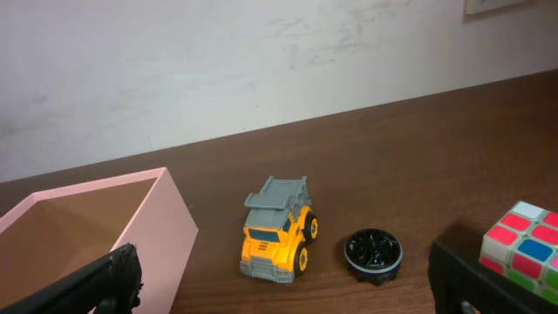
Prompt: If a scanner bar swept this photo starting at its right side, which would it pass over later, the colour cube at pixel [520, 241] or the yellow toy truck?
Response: the yellow toy truck

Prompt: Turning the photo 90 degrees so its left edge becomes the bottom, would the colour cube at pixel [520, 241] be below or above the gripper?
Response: above

